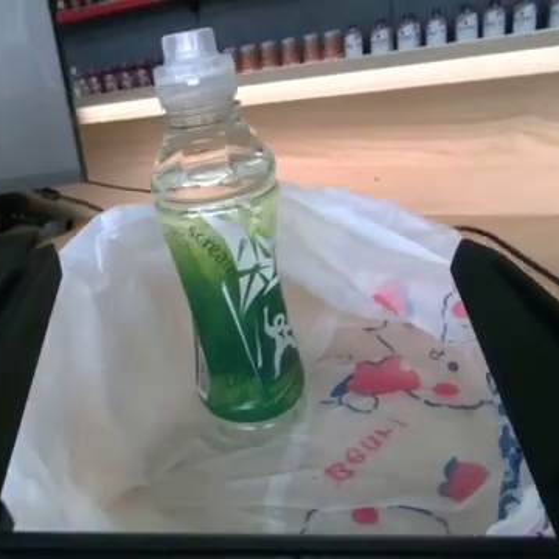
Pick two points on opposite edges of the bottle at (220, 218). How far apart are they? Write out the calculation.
Actual size ≈ 22.9 cm
Edge pixels: (189, 32), (257, 439)
Size in pixels = √((257 − 189)² + (439 − 32)²) = 413 px
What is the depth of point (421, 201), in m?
0.57
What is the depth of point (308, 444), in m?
0.31
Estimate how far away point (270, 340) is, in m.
0.29
